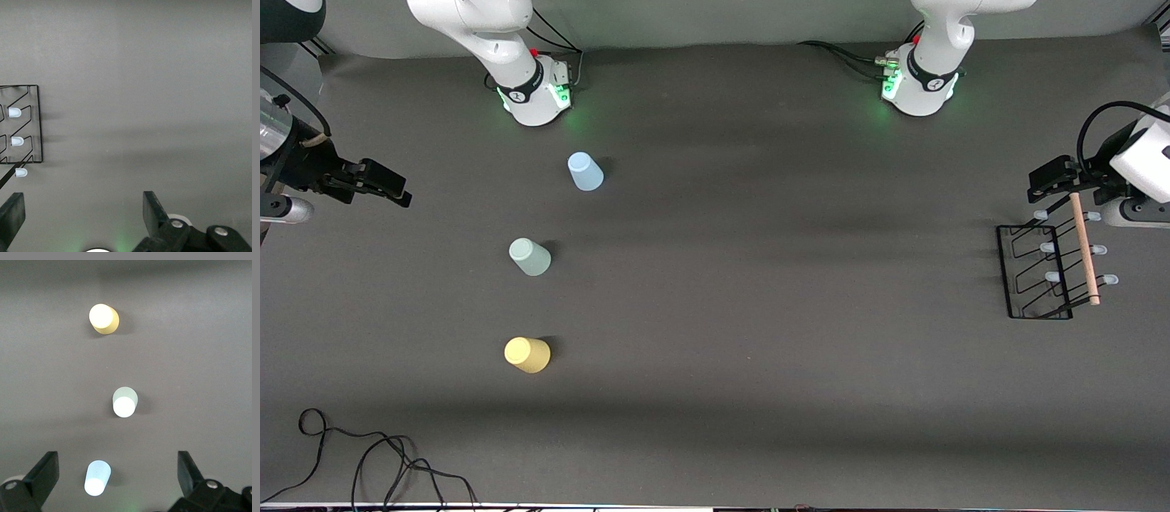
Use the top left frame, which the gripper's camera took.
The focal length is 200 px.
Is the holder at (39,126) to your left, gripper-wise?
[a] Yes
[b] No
[a] Yes
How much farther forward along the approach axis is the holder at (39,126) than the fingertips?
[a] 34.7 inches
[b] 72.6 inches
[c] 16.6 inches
[c] 16.6 inches
